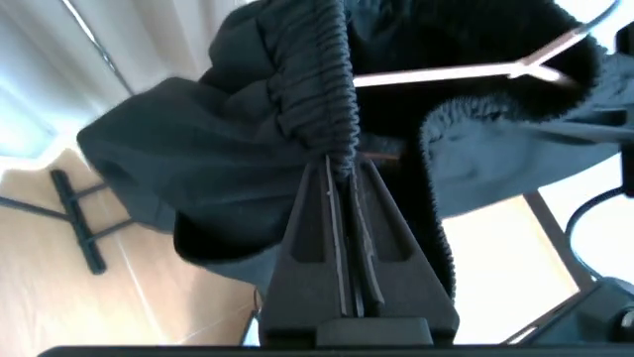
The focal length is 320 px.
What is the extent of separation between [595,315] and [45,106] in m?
1.23

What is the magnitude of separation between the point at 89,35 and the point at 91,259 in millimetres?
765

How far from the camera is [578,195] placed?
4.161ft

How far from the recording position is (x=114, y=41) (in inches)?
30.49

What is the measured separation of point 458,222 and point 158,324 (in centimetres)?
123.3

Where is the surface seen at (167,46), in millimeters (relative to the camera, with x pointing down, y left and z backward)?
(-362, 394, -869)

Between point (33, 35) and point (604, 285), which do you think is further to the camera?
point (33, 35)

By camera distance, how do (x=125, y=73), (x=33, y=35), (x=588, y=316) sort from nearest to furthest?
(x=588, y=316) < (x=33, y=35) < (x=125, y=73)

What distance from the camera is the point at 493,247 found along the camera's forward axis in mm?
1361

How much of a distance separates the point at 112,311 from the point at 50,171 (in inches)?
22.04

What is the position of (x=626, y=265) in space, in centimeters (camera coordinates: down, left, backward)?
(31.3, -115.1, -117.5)

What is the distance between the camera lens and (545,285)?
1339 millimetres

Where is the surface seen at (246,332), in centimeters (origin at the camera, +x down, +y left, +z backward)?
(52.8, 23.3, -111.2)

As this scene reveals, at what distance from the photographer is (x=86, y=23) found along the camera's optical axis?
0.69 m

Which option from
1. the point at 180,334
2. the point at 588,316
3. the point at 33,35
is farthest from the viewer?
the point at 180,334

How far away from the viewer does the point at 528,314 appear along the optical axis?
1287mm

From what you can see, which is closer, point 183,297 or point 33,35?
point 33,35

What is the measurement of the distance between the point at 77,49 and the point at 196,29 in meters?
0.28

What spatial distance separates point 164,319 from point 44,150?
0.70 meters

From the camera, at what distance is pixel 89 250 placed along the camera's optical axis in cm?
111.7

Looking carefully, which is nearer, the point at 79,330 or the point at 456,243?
the point at 79,330

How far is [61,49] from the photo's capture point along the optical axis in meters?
0.73

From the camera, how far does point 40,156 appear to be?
1.09 meters
